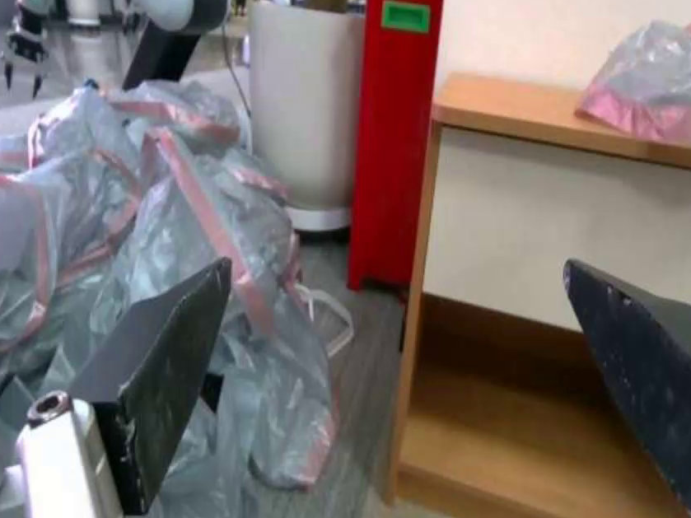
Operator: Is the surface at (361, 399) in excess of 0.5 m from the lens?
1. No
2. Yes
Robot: 2
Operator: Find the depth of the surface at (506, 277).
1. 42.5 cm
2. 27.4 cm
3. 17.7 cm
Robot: 1
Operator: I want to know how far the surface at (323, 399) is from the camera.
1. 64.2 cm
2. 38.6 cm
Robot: 1
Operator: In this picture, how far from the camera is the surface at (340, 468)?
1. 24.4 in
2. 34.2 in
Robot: 1
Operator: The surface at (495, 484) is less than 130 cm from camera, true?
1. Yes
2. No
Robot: 1
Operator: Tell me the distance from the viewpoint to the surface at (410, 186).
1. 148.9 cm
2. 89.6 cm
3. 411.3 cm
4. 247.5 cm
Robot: 2
